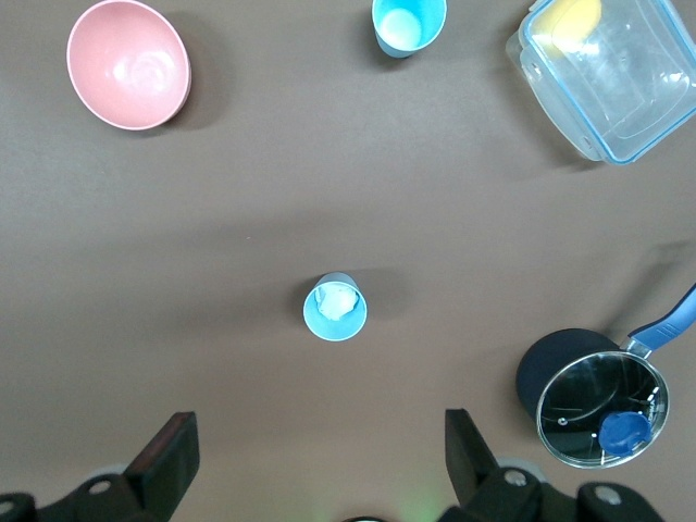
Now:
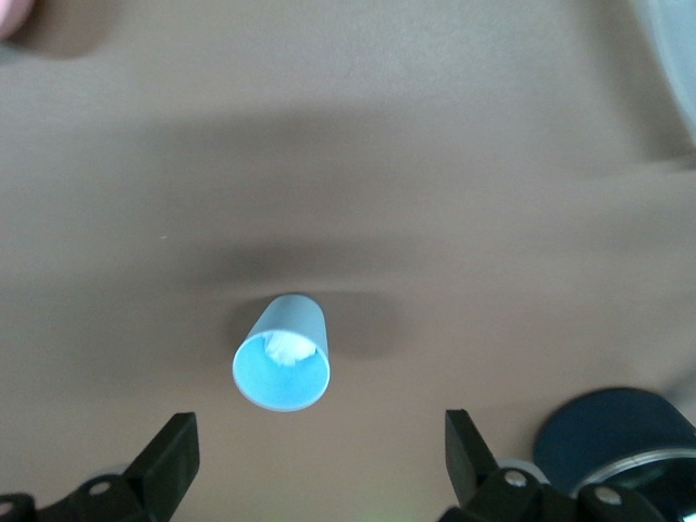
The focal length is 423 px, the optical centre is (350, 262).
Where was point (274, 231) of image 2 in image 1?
[321, 229]
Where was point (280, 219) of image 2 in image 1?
[325, 220]
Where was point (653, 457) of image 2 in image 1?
[588, 359]
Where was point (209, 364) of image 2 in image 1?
[275, 333]
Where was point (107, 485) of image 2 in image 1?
on the gripper
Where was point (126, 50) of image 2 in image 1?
[231, 122]
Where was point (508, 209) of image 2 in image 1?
[472, 204]
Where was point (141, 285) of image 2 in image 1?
[230, 274]
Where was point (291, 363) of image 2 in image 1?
[337, 320]
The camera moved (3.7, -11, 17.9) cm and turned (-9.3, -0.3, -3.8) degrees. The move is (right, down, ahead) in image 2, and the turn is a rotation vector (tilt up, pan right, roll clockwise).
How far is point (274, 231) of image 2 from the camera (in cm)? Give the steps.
Same point in image 1: (321, 229)
Lens distortion: small
Corrected for the turn = (321, 229) rotated by (9.3, 0.3, 3.8) degrees = (327, 157)
Shift in y = 157 − 231 = -74 px
Pixels from centre = 157 − 262 = -105 px
Depth = (focal length × move down − pixels from centre × move ahead) ÷ shift = (423 × (-11) − (-105) × 17.9) ÷ (-74) = (-4653 − (-1879.5)) ÷ (-74) = -2773.5 ÷ (-74) = 37.5 cm
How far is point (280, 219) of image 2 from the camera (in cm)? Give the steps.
Same point in image 1: (325, 220)
Lens distortion: small
Corrected for the turn = (325, 220) rotated by (9.3, 0.3, 3.8) degrees = (332, 147)
Shift in y = 147 − 219 = -72 px
Pixels from centre = 147 − 262 = -115 px
Depth = (focal length × move down − pixels from centre × move ahead) ÷ shift = (423 × (-11) − (-115) × 17.9) ÷ (-72) = (-4653 − (-2058.5)) ÷ (-72) = -2594.5 ÷ (-72) = 36.0 cm
